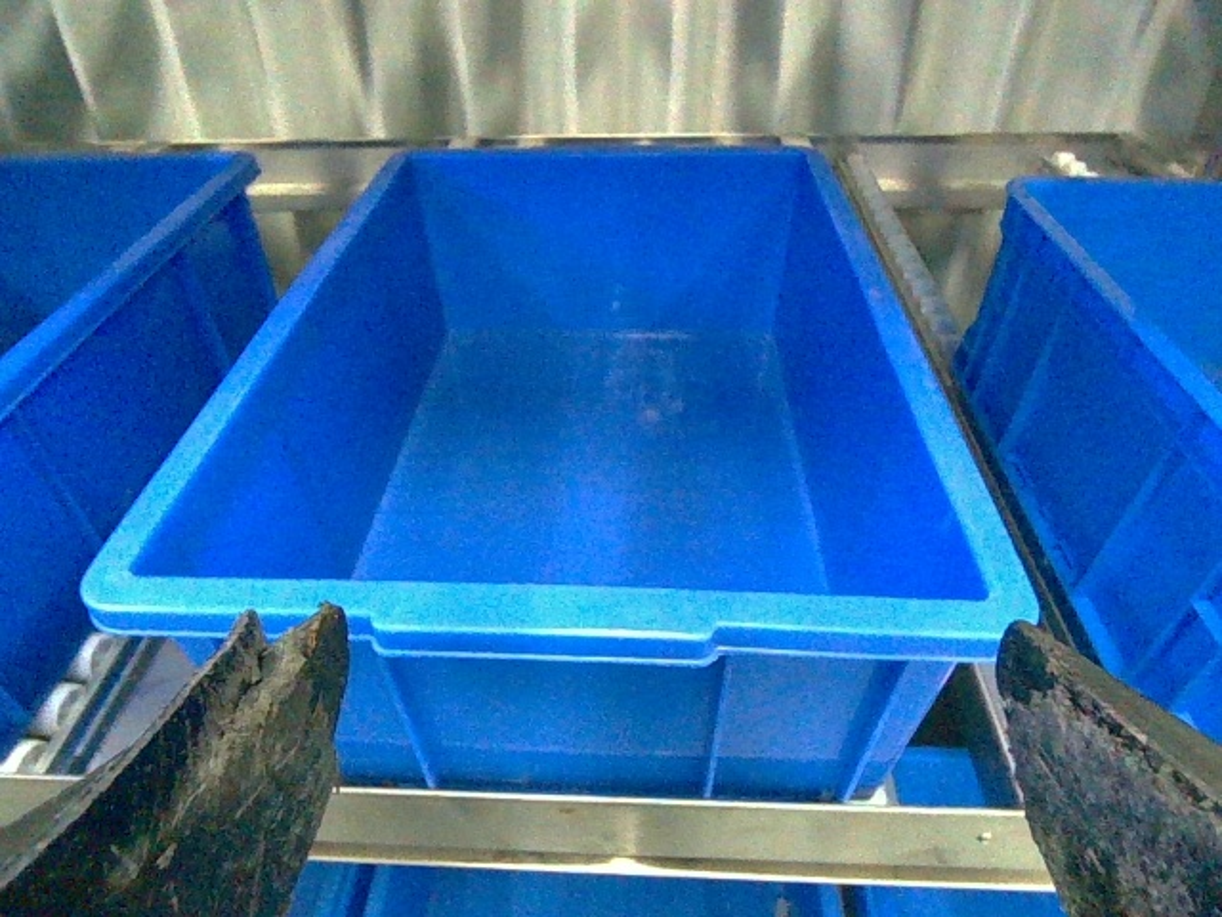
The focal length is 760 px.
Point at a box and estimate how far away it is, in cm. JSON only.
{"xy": [613, 461], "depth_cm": 58.3}
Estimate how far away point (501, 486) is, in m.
0.563
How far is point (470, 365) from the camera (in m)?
0.691
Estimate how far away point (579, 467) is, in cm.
58.0
